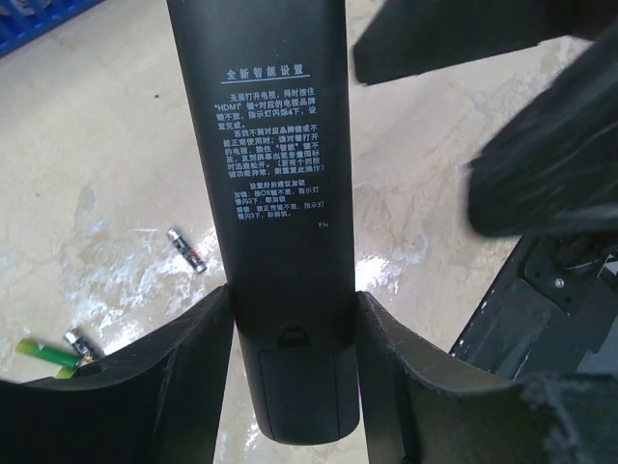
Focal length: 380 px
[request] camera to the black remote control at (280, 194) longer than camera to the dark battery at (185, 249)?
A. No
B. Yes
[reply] A
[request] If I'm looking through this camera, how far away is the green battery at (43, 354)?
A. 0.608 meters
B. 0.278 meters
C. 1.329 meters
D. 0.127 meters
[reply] B
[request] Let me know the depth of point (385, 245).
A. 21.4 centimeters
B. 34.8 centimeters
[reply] B
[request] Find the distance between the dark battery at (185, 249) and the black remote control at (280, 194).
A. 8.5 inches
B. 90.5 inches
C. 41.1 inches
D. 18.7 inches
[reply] A
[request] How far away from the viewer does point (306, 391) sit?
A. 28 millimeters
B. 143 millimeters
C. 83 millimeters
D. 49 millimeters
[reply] B
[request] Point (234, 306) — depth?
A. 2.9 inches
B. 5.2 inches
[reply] B
